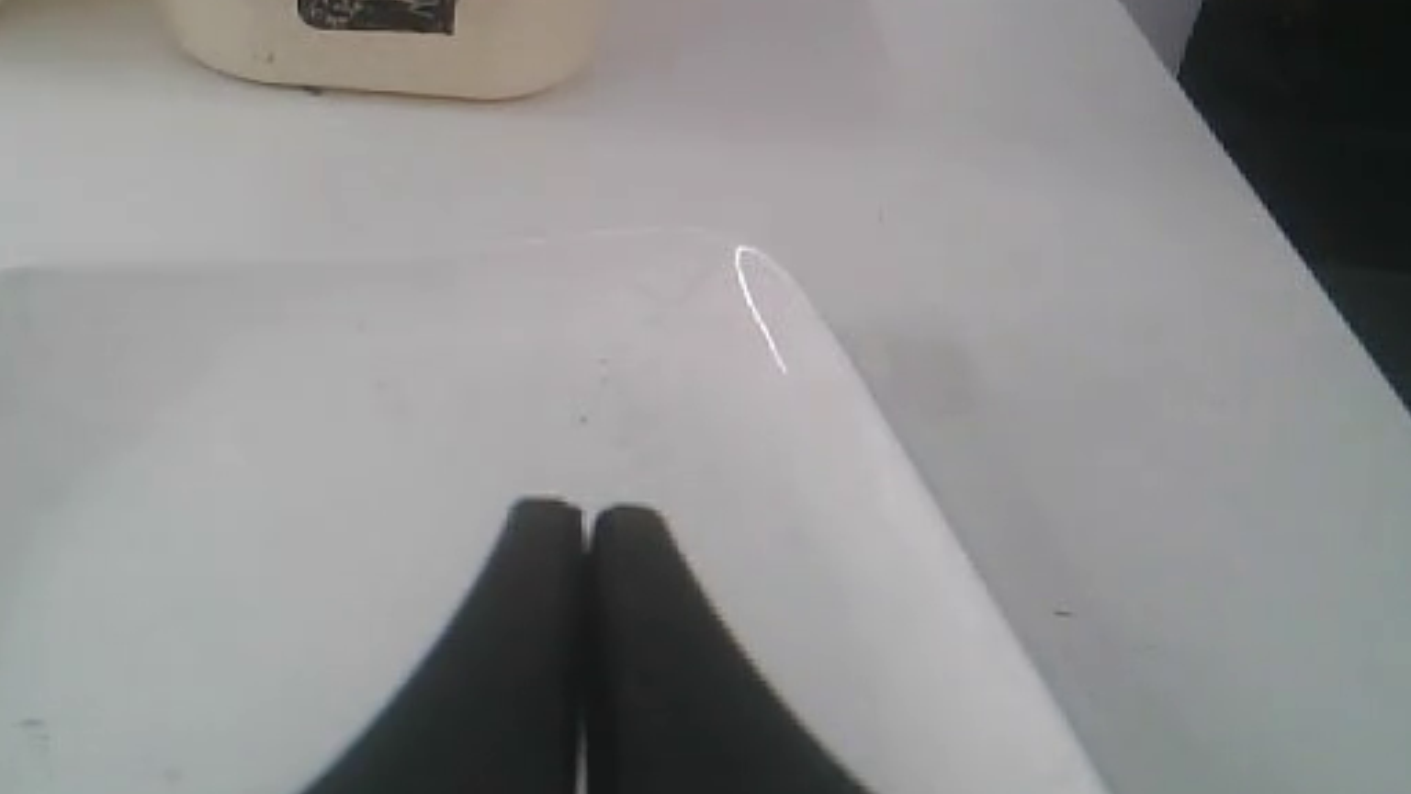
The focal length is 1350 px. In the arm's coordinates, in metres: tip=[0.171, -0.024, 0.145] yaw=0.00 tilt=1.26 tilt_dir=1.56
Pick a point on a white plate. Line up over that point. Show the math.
White plate: at (260, 511)
Where the gripper would land: below the picture
Error right in the picture: about -0.068 m
Error up in the picture: about 0.148 m
Picture right, in the arm's axes = (cos(yaw), sin(yaw)) = (cos(0.00), sin(0.00)) = (1.000, 0.000)
Picture up, in the arm's axes = (-sin(yaw), cos(yaw)) = (0.000, 1.000)
Move = error right * picture right + error up * picture up = -0.068 * (1.000, 0.000) + 0.148 * (0.000, 1.000) = (-0.068, 0.148) m
New position = tip + move = (0.171, -0.024) + (-0.068, 0.148) = (0.103, 0.124) m
Distance to move = sqrt((-0.068)^2 + 0.148^2) = 0.163 m
Lined up before moving (within 0.02 m)? 0.163 >= 0.02, so no
